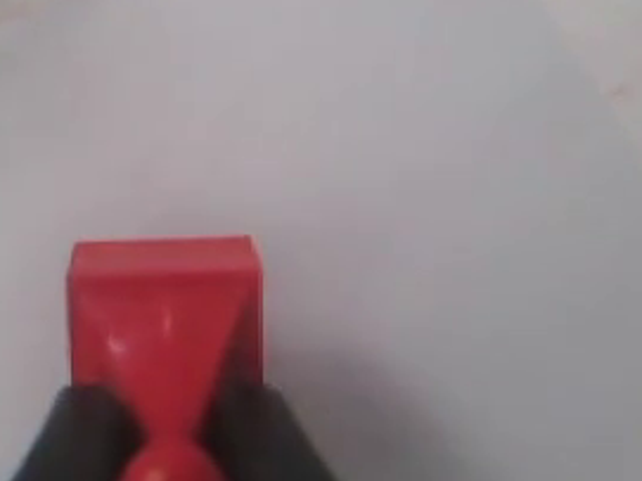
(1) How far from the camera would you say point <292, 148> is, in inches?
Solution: approx. 5.9 inches
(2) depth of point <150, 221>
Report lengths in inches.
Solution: approx. 5.9 inches
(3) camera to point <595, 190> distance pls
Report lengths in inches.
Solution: approx. 6.3 inches
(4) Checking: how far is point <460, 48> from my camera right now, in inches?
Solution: approx. 6.0 inches
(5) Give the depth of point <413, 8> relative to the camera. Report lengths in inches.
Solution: approx. 5.9 inches
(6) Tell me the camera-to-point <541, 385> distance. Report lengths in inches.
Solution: approx. 6.4 inches
